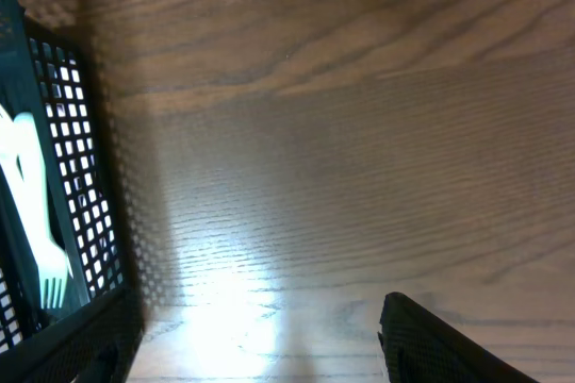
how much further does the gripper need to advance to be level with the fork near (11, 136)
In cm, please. roughly 19.4 cm
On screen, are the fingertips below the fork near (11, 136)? yes
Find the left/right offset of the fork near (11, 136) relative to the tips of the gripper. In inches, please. left 7.8 in
